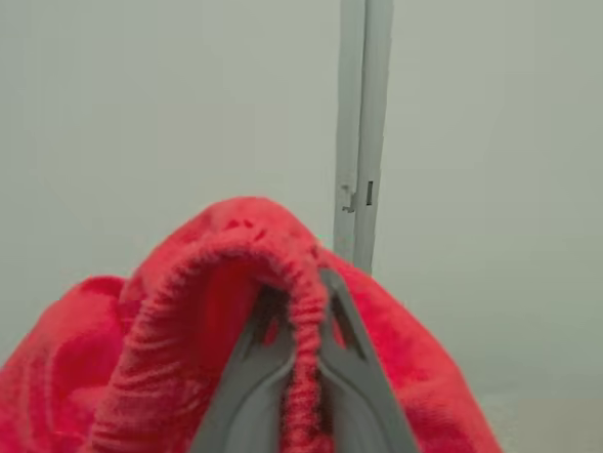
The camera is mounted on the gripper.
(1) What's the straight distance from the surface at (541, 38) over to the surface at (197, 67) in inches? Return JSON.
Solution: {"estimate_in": 18.0}
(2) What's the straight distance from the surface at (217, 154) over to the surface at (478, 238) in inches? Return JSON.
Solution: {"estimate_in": 16.0}
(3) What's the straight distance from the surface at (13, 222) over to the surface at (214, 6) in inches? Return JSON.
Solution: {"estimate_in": 12.6}
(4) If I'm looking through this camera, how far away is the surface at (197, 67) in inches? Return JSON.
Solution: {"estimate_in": 21.9}
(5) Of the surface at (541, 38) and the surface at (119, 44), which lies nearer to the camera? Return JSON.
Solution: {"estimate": "surface at (119, 44)"}
